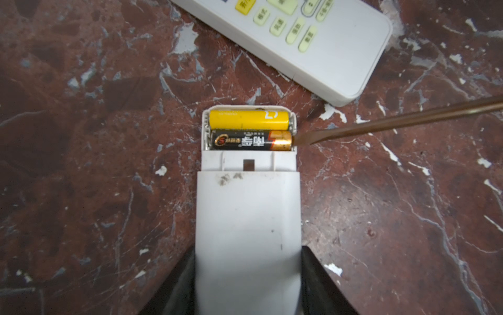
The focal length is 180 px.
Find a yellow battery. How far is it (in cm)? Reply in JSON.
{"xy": [224, 119], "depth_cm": 9.4}
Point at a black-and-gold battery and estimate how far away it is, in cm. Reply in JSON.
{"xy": [257, 140], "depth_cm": 9.3}
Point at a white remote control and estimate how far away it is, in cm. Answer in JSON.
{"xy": [322, 41], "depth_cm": 9.8}
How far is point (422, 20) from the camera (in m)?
0.122
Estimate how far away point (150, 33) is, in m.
0.111
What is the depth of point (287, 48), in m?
0.097
